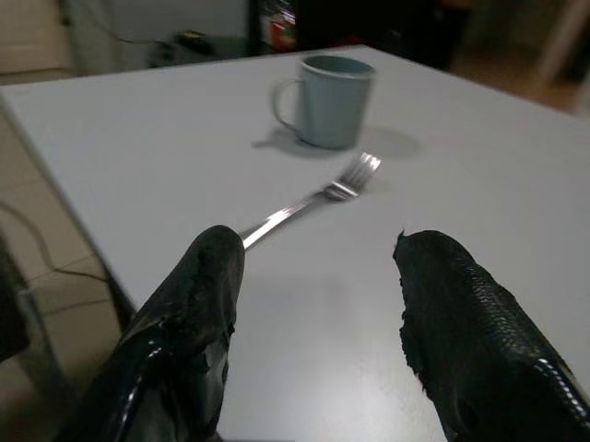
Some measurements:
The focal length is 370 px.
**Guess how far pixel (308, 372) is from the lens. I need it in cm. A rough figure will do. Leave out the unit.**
20

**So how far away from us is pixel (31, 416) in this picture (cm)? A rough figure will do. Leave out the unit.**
78

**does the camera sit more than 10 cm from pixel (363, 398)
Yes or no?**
Yes.

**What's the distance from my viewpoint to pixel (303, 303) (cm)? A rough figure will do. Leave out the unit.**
23

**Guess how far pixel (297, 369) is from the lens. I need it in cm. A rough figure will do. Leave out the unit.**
20

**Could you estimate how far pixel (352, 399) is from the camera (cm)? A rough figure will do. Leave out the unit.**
19

